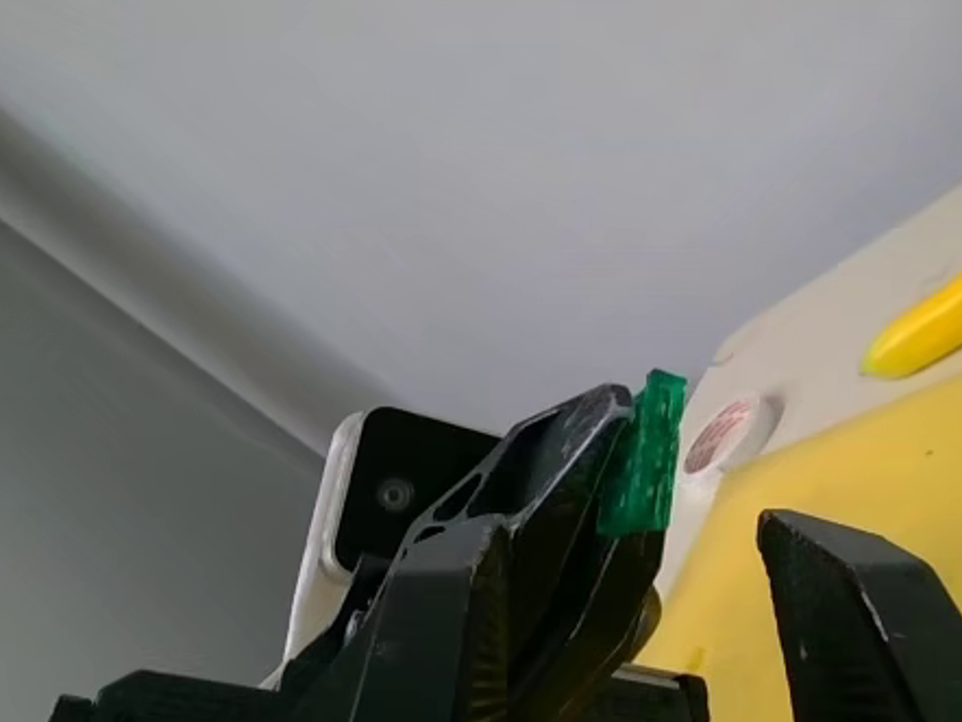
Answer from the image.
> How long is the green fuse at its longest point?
about 0.8 inches
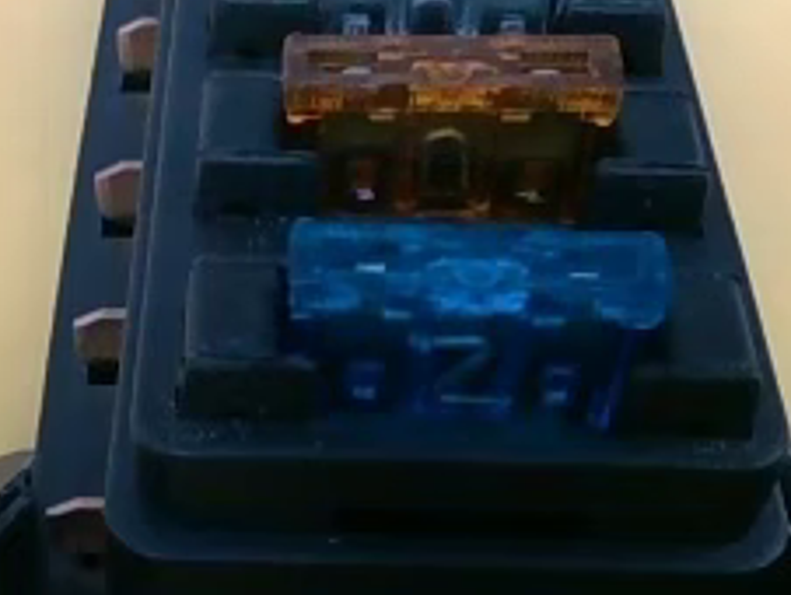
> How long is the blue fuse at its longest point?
about 0.8 inches
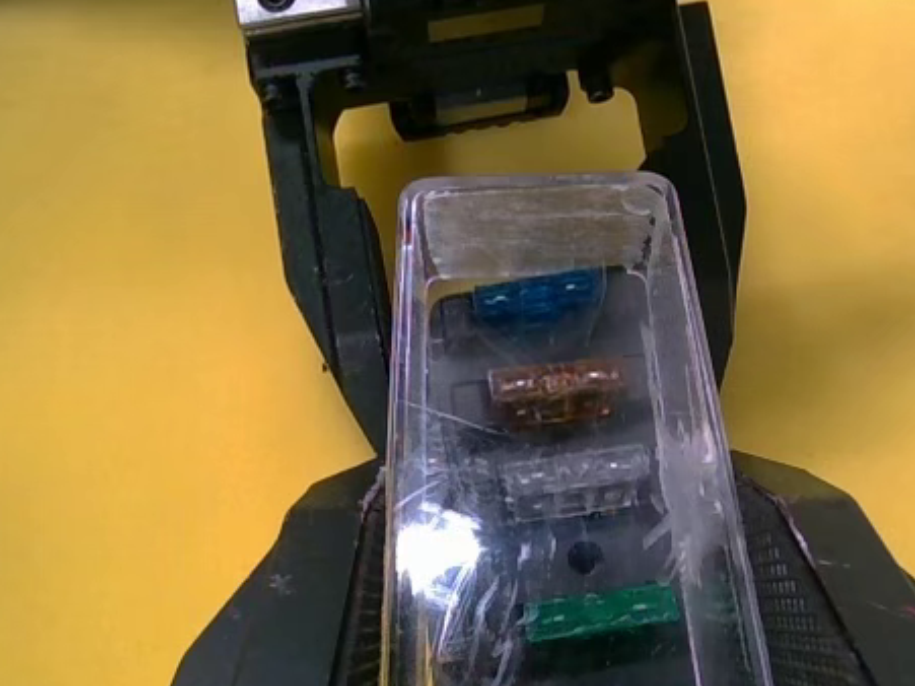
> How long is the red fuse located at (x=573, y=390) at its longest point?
about 0.7 inches
